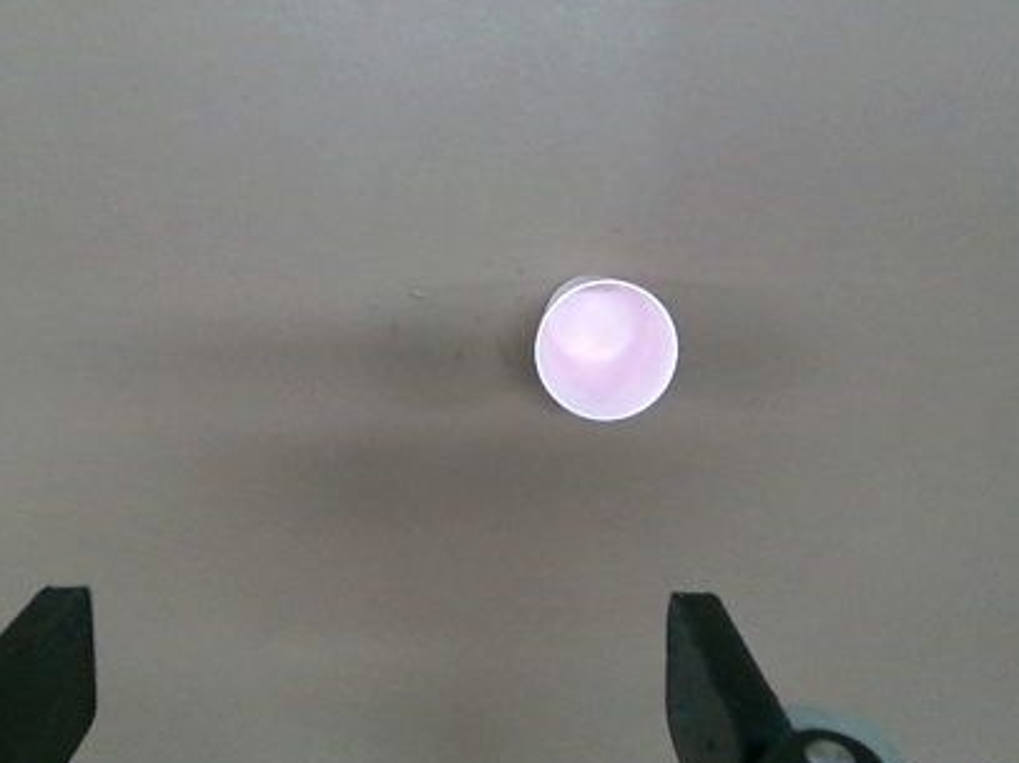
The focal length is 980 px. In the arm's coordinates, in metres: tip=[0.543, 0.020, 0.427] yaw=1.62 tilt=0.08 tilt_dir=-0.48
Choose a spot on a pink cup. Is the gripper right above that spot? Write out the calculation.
Pink cup: pixel (603, 342)
Going straight down, the gripper lands at: (459, 236)
Gap right in the image ≈ 0.087 m
Gap up in the image ≈ -0.064 m
Image right, in the arm's axes = (cos(yaw), sin(yaw)) = (cos(1.62), sin(1.62)) = (-0.049, 0.999)
Image up, in the arm's axes = (-sin(yaw), cos(yaw)) = (-0.999, -0.049)
Move = gap right * image right + gap up * image up = 0.087 * (-0.049, 0.999) + (-0.064) * (-0.999, -0.049) = (0.060, 0.090) m
New position = tip + move = (0.543, 0.020) + (0.060, 0.090) = (0.603, 0.110) m
Length of the move = sqrt(0.060^2 + 0.090^2) = 0.108 m
Lined up (within 0.02 m)? 0.108 >= 0.02, so no
